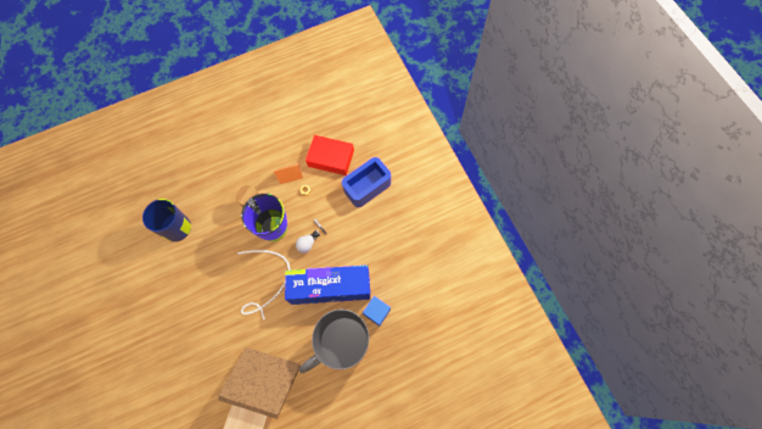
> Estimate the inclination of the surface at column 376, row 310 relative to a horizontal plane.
0°
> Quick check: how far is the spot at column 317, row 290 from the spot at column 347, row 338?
4 in
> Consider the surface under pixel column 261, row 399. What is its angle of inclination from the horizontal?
35°
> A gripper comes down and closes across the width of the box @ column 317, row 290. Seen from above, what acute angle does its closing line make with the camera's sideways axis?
90°
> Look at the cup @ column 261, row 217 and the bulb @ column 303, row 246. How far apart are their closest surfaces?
1 in
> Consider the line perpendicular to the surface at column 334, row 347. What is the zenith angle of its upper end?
0°
